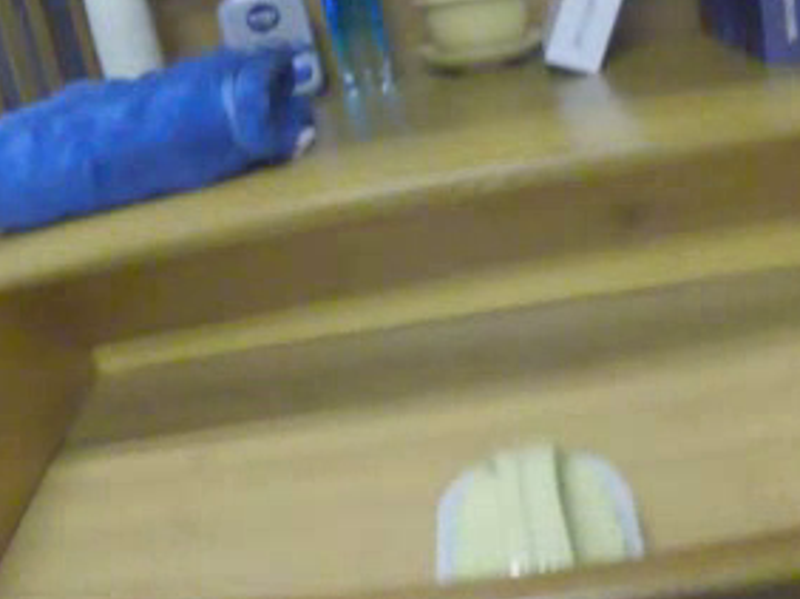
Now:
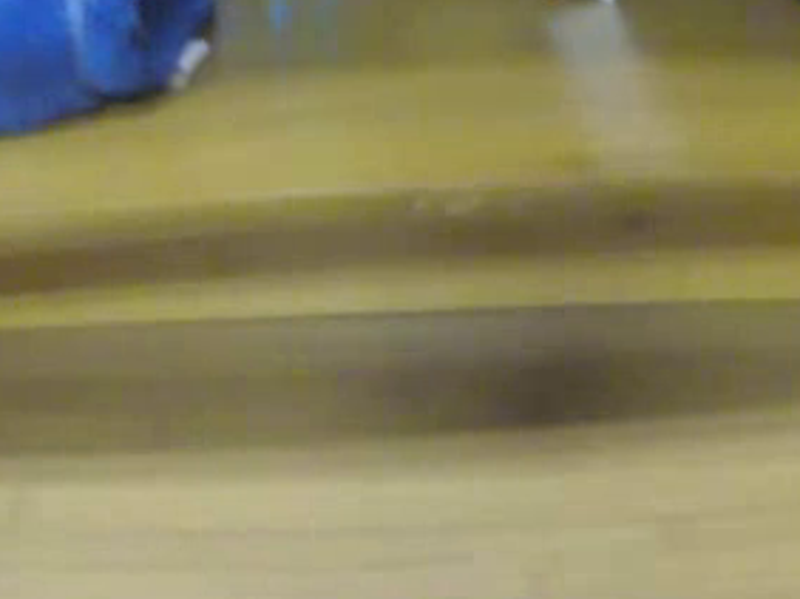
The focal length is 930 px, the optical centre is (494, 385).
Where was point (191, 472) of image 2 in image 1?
[333, 418]
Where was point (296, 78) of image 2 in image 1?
[380, 142]
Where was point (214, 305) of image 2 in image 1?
[339, 319]
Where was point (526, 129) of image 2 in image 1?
[532, 147]
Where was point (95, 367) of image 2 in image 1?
[253, 368]
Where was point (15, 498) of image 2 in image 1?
[200, 449]
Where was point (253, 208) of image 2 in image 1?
[362, 205]
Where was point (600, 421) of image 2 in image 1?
[627, 356]
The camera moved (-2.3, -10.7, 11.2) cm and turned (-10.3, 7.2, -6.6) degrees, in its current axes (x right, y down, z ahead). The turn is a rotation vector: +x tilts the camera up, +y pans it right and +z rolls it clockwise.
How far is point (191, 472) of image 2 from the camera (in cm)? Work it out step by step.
In image 1: (333, 418)
Lens distortion: too large to triangulate
Depth by eye ~ 31.1 cm
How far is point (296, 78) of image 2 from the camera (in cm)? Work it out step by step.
In image 1: (380, 142)
Lens distortion: too large to triangulate
Depth by eye ~ 30.5 cm
